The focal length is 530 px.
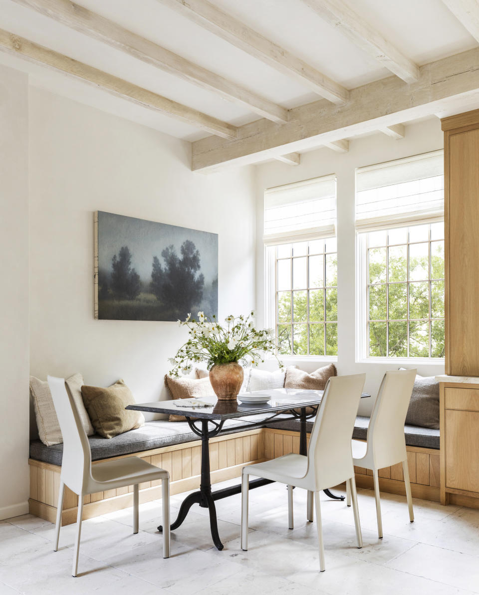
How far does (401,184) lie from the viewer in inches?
196

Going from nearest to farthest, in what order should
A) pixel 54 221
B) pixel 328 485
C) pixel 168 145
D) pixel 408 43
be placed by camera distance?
1. pixel 328 485
2. pixel 408 43
3. pixel 54 221
4. pixel 168 145

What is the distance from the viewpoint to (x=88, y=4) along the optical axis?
3.05 metres

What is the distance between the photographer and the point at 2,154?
3.67 meters

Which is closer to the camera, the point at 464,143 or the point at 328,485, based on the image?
the point at 328,485

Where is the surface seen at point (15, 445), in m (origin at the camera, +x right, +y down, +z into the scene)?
(-1.55, 1.02, 3.64)

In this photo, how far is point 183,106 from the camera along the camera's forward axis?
14.6ft

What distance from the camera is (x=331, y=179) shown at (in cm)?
543

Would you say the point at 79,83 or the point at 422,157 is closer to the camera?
the point at 79,83

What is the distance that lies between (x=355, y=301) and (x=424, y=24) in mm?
2562

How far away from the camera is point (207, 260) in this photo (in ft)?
17.7

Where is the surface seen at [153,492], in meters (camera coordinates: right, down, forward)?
(-0.64, 1.45, 3.92)

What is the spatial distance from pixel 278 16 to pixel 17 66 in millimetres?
1910

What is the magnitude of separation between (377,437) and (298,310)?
11.9 feet

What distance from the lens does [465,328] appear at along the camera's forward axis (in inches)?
157

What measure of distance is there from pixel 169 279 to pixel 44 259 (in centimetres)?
125

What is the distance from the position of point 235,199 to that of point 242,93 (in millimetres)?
1811

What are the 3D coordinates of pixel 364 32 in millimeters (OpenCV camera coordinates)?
(753, -1593, 3168)

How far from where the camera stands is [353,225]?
205 inches

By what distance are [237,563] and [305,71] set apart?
317 centimetres

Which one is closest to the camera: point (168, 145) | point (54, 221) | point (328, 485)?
point (328, 485)

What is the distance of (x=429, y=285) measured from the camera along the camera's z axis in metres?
4.89

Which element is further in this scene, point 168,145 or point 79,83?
point 168,145
